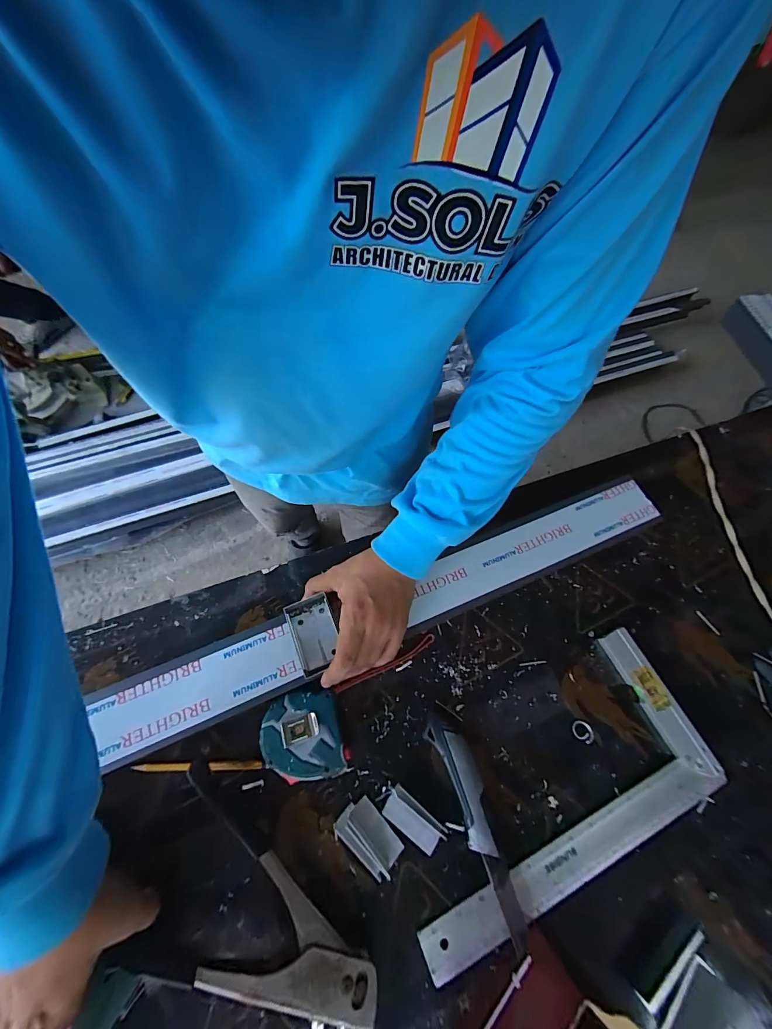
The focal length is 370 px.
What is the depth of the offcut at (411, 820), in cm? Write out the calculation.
Endpoints: (389, 788), (444, 840)
Real span ≈ 7.5 cm
Apparent span = √((444 − 389)² + (840 − 788)²) = 76 px
Distance = focal length × real span ÷ apparent span = 370 × 7.5 ÷ 76 = 36.5 cm
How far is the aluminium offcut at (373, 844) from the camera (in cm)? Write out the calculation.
Endpoints: (344, 810), (394, 864)
Real span ≈ 7.2 cm
Apparent span = √((394 − 344)² + (864 − 810)²) = 74 px
Distance = focal length × real span ÷ apparent span = 370 × 7.2 ÷ 74 = 36.0 cm
